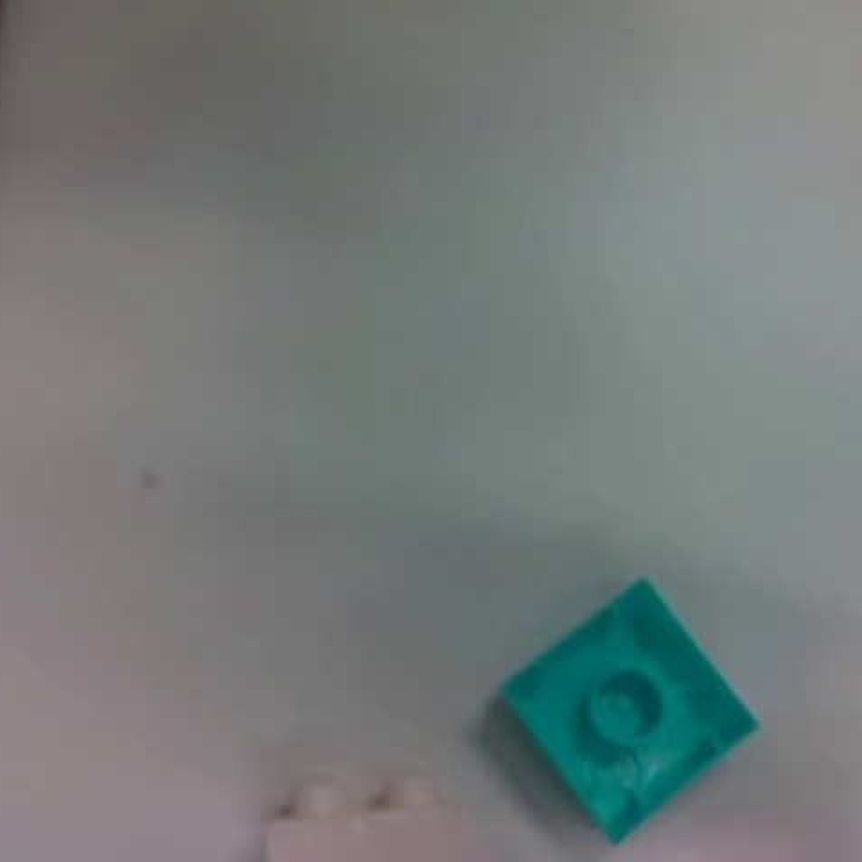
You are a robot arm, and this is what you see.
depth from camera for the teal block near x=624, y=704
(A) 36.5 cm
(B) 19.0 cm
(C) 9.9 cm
B
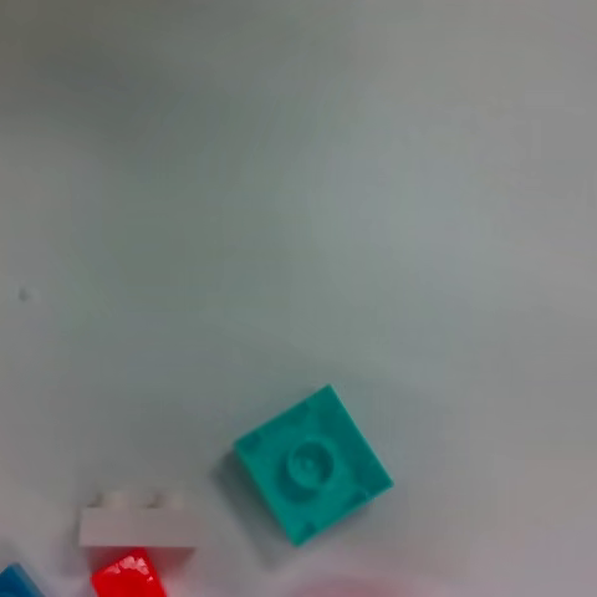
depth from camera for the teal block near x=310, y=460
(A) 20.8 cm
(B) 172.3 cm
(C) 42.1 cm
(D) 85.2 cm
A
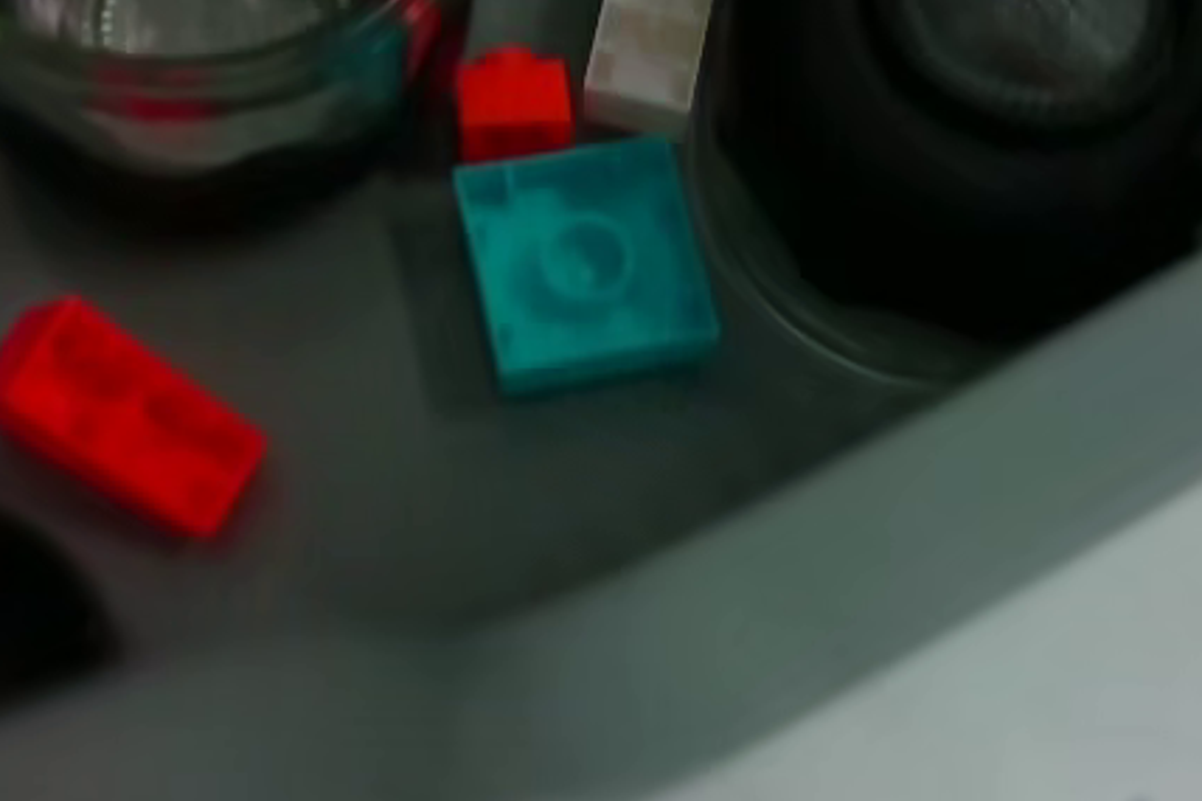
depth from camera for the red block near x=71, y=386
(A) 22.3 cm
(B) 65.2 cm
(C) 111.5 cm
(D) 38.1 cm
A
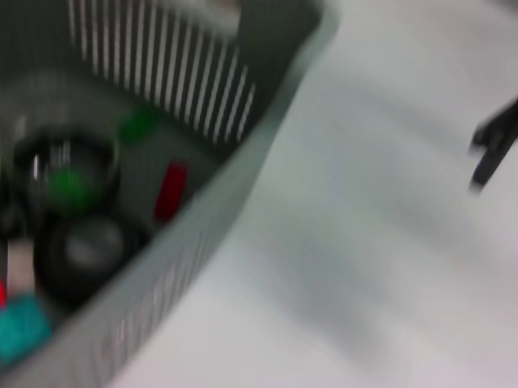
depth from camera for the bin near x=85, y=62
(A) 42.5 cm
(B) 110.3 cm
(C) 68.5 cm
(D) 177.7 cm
A
